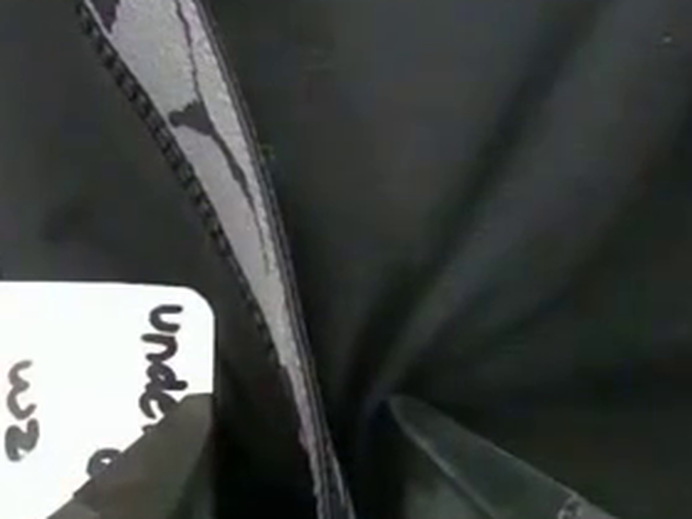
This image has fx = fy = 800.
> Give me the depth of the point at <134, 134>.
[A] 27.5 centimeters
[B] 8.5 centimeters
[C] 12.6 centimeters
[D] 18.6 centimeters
C
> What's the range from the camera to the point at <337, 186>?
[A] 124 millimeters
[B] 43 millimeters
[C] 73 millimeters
A
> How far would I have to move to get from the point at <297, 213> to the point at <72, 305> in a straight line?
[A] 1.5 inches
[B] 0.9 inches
A
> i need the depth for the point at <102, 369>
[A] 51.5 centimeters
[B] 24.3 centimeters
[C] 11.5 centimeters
C
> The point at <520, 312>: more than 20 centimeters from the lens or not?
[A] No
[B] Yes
A
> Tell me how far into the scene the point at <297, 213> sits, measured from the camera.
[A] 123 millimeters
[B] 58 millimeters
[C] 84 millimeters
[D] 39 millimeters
A
